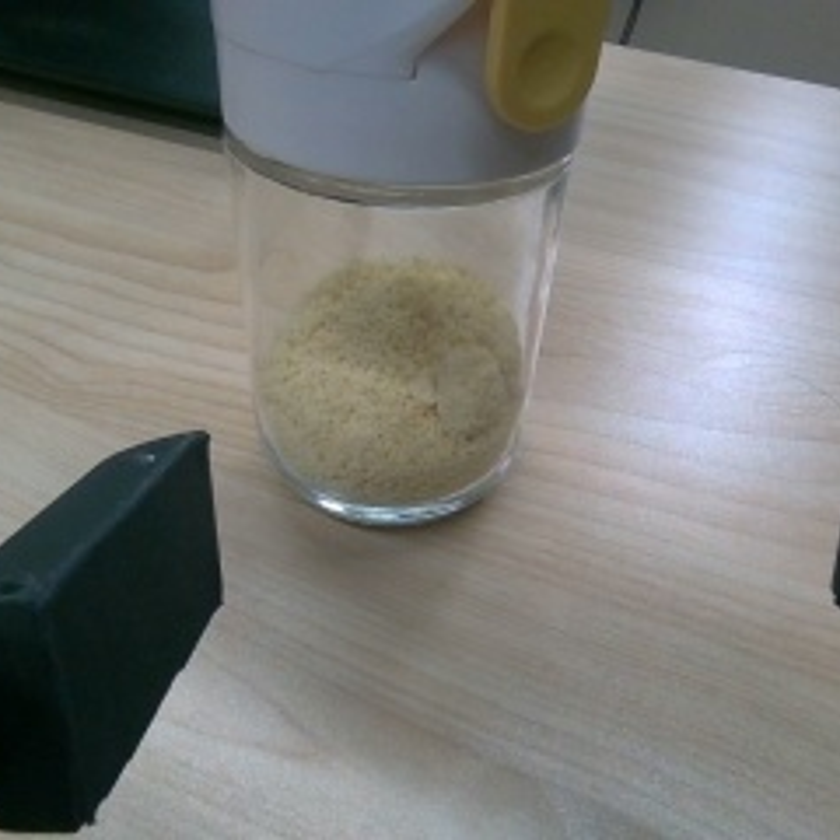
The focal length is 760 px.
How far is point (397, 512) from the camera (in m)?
0.160
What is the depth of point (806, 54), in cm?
135.5
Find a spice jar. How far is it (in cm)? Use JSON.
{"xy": [400, 138], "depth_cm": 10.4}
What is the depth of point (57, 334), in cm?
20.8
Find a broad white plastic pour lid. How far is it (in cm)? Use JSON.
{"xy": [358, 96], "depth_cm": 10.1}
